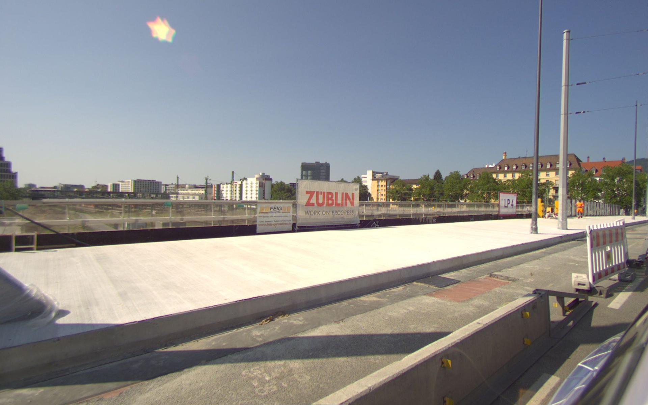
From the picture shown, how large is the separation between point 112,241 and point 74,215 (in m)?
1.05

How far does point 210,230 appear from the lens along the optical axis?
34.2 feet

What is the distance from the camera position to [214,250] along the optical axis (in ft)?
25.6

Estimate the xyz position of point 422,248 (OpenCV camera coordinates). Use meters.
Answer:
(2.72, 1.28, 8.84)

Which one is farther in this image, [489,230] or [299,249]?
[489,230]

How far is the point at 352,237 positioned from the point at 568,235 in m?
9.86

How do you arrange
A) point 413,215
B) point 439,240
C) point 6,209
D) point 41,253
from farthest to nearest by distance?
point 413,215
point 439,240
point 6,209
point 41,253

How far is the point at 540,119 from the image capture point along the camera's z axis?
1409 cm

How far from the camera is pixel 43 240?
7.80 m

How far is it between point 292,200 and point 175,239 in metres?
4.30

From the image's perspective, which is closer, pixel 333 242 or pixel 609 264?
pixel 609 264

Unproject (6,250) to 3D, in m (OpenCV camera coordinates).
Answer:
(-6.93, 1.10, 7.41)

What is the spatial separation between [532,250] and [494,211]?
1421cm

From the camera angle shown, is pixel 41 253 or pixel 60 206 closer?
pixel 41 253

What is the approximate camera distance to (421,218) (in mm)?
17924

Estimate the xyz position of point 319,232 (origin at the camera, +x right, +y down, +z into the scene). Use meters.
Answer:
(-0.01, 1.12, 11.67)

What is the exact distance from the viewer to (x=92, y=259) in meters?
6.49

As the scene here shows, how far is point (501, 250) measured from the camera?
9549 mm

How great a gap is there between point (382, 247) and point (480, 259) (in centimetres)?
252

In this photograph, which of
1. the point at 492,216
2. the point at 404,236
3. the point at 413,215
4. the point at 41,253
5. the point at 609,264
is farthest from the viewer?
the point at 492,216

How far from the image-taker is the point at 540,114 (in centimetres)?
1409

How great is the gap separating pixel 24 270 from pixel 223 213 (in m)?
5.50

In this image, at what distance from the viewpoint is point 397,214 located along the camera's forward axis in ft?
54.1
